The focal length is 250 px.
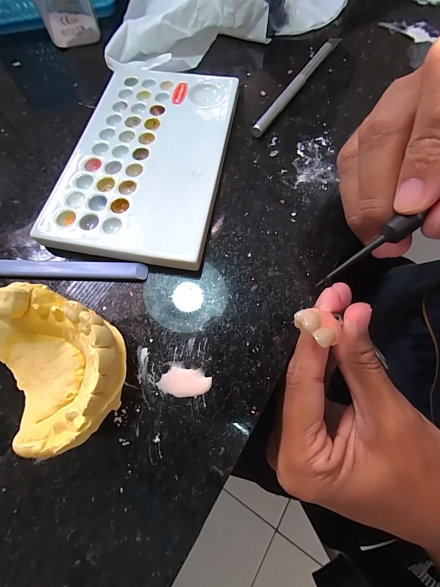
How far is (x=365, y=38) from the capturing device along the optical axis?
0.721 ft

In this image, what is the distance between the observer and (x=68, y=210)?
144 mm

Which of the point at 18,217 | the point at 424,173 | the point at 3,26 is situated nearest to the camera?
the point at 424,173

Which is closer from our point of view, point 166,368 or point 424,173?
point 424,173

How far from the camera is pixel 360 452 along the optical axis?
114mm

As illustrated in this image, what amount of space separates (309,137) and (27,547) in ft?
0.854

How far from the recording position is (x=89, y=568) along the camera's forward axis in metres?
0.095

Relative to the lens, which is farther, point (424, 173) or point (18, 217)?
point (18, 217)

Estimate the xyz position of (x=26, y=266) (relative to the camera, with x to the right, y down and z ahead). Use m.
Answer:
(-0.106, -0.015, 0.139)

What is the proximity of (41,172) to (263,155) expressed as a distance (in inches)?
5.89

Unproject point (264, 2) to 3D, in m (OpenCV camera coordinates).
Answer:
(0.035, -0.227, 0.198)

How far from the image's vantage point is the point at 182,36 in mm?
199

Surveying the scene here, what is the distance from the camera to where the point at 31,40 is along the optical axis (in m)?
0.240

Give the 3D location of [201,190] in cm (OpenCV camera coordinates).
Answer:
(-1.1, -6.2, 15.2)

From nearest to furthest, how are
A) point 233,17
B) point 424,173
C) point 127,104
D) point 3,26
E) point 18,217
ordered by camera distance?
point 424,173 → point 18,217 → point 127,104 → point 233,17 → point 3,26

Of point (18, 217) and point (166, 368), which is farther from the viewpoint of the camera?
point (18, 217)

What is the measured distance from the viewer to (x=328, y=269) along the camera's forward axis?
0.459 feet

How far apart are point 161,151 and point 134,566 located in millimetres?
204

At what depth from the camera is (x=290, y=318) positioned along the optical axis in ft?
0.428

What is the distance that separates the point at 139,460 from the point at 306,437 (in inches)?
2.86

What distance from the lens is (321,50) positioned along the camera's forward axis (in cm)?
20.4

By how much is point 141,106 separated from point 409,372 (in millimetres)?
347

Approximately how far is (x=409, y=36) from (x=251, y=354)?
31.2cm
